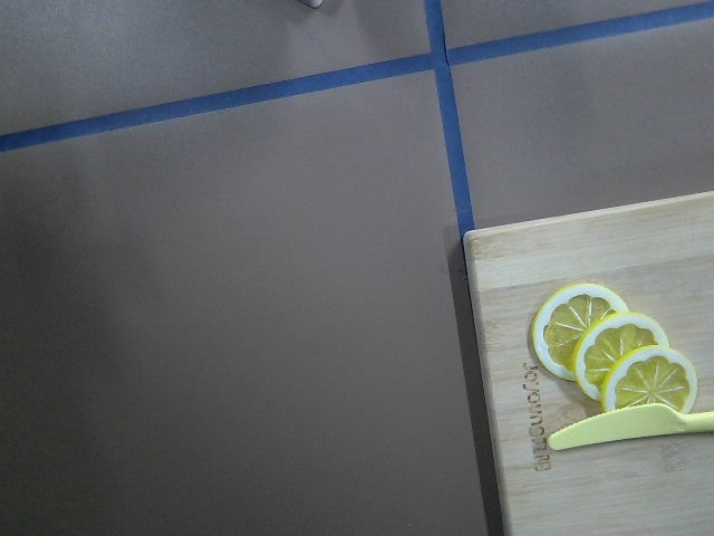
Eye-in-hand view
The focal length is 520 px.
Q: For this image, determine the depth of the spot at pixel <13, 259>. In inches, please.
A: 13.4 inches, roughly.
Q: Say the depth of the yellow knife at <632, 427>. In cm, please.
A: 31.3 centimetres or so.
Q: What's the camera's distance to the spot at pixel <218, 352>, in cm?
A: The spot at pixel <218, 352> sits about 34.0 centimetres away.
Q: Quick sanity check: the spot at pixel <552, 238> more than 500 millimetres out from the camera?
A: no
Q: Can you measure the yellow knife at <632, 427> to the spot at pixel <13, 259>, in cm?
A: About 40.5 centimetres, straight-line.
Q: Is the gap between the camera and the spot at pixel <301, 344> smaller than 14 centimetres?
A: no
